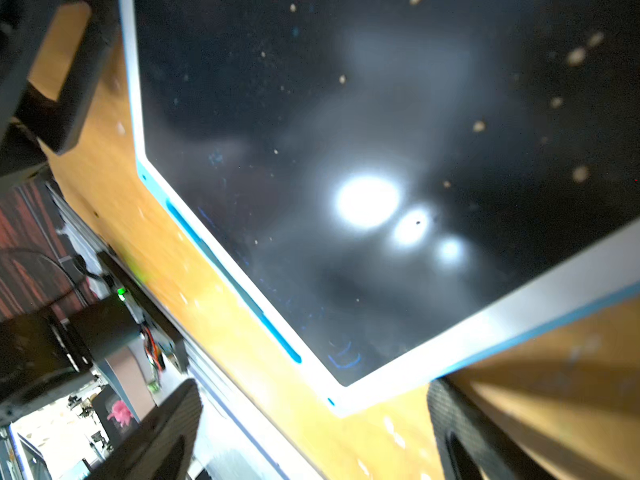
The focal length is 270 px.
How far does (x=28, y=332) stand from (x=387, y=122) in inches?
14.43

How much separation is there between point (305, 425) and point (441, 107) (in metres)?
0.186

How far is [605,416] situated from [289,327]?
0.344ft

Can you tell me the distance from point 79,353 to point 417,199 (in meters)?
0.372

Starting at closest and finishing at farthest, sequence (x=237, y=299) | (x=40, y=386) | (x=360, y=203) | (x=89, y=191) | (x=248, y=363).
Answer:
(x=360, y=203) < (x=237, y=299) < (x=248, y=363) < (x=40, y=386) < (x=89, y=191)

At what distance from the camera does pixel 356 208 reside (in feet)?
0.270

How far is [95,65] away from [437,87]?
158 mm

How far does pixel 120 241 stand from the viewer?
11.24 inches

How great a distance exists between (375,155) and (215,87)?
64mm

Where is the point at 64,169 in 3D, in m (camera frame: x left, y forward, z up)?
(0.314, 0.309, 0.081)

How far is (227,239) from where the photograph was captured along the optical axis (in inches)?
5.25

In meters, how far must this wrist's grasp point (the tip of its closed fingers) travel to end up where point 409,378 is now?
0.037

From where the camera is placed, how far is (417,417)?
10.6 centimetres

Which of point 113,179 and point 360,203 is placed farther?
point 113,179

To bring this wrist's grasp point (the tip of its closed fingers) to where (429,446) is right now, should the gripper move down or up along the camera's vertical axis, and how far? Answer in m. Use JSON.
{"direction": "down", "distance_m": 0.026}

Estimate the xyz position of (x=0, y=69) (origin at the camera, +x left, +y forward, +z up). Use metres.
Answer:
(0.115, 0.089, 0.057)

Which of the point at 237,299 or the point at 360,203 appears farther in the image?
the point at 237,299

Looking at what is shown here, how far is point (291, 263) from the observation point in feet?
0.364

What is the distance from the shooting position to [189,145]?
0.118 meters

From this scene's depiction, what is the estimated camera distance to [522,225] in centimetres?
6.0

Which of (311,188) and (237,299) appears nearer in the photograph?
(311,188)

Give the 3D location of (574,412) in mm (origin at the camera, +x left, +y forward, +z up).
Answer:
(-63, 71, -40)

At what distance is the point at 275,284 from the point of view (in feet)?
0.409

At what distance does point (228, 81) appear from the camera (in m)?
0.090

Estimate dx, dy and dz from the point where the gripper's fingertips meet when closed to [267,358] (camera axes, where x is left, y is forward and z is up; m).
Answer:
(0.029, 0.074, -0.020)

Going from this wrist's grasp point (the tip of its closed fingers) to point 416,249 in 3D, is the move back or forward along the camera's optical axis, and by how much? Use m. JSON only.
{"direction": "back", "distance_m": 0.019}

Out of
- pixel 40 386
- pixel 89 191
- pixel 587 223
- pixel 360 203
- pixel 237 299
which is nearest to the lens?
pixel 587 223
